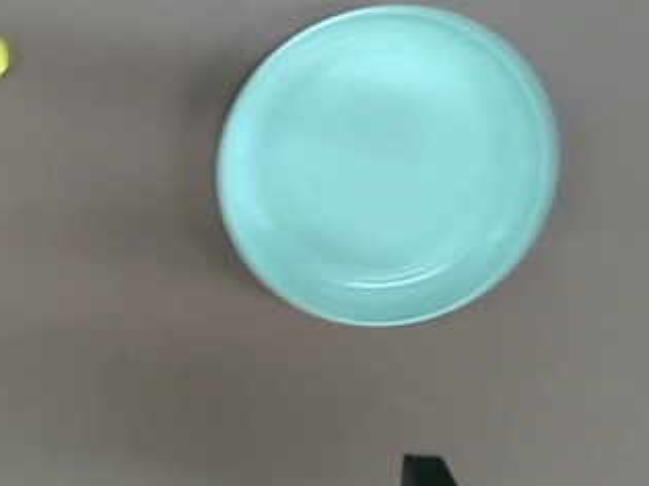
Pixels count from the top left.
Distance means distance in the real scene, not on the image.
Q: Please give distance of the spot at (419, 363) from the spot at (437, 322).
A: Around 1.3 inches.
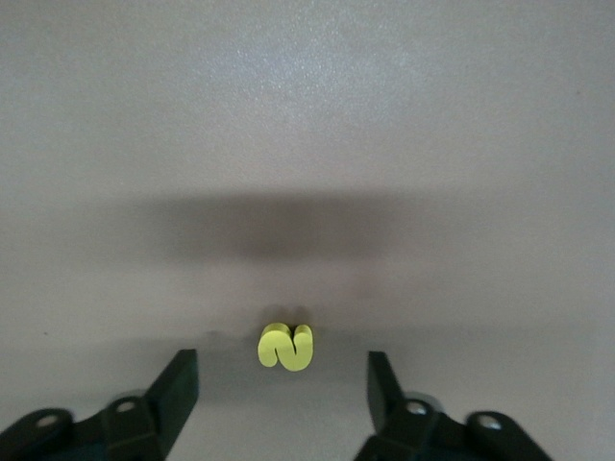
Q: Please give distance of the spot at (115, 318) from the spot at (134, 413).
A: Around 3.0 inches.
